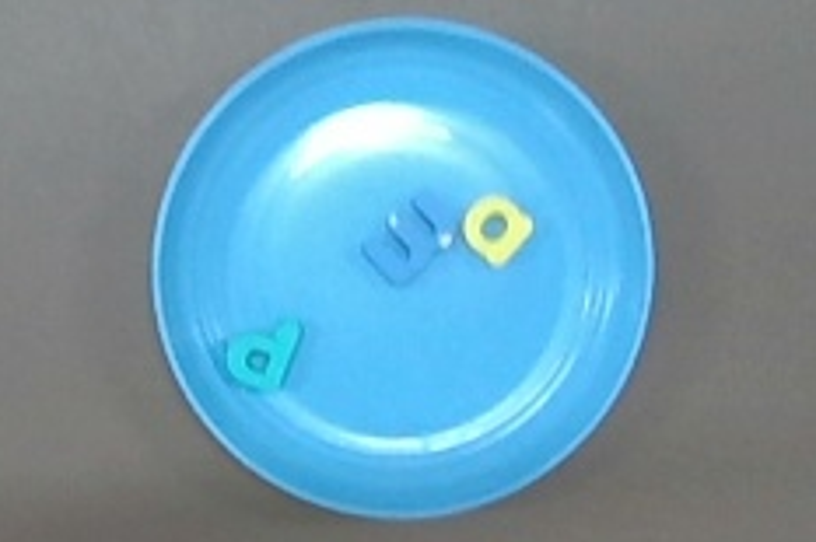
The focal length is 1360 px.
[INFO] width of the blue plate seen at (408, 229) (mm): 196
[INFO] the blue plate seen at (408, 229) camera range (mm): 550
